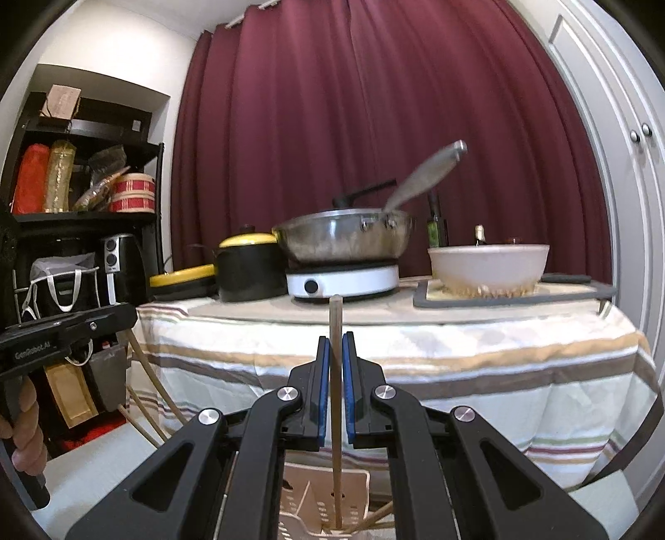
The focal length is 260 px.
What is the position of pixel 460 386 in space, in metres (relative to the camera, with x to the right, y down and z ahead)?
(0.158, 0.135, 0.272)

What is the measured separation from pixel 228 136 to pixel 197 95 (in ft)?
1.269

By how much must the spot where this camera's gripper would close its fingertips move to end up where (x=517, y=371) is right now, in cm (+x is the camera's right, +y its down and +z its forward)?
(22.8, 7.9, 11.5)

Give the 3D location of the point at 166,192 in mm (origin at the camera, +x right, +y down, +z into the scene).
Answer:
(-816, -425, 980)

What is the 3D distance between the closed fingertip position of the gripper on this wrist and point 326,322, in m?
0.301

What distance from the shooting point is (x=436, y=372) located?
0.935 feet

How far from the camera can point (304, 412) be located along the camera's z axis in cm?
7.4

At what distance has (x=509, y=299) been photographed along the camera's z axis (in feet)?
1.070

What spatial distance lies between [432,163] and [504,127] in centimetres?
69.0

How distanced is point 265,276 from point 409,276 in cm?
44.7

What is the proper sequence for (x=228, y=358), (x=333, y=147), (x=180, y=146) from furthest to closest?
(x=180, y=146) → (x=333, y=147) → (x=228, y=358)

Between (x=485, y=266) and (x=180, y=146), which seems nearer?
(x=485, y=266)

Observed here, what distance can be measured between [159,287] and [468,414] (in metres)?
0.832

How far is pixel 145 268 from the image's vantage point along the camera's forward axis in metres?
0.870

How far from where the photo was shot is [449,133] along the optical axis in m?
0.701

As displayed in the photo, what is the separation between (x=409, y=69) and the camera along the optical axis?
669 millimetres

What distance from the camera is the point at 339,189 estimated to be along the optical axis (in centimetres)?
88.5

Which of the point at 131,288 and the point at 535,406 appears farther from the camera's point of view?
the point at 131,288

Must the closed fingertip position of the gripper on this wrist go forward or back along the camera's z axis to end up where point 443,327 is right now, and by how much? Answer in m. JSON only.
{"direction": "forward", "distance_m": 0.211}

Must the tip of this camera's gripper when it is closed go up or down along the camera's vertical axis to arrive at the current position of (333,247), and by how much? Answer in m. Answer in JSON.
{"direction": "up", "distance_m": 0.094}

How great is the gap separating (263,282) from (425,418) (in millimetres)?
606

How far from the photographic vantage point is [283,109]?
2.943 feet

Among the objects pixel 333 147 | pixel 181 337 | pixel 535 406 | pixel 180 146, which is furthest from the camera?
pixel 180 146

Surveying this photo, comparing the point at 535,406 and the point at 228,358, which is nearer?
the point at 535,406

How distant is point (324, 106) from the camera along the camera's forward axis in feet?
2.718

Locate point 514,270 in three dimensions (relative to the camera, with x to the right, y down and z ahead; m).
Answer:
(0.266, -0.014, 0.310)

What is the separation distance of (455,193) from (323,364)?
0.810 meters
